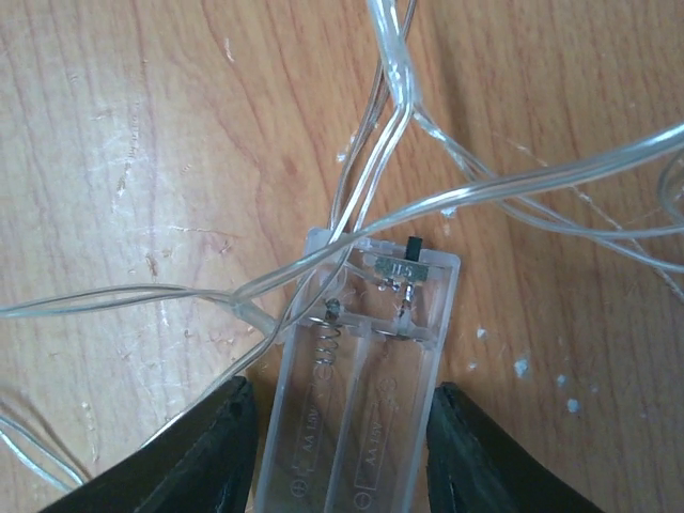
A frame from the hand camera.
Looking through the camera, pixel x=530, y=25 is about 9.7 centimeters away.
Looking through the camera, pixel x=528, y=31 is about 9.7 centimeters away.
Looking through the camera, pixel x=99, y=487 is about 5.2 centimeters away.
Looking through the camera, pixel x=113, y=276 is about 9.7 centimeters away.
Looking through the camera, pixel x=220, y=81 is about 9.7 centimeters away.
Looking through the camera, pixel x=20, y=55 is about 9.7 centimeters away.
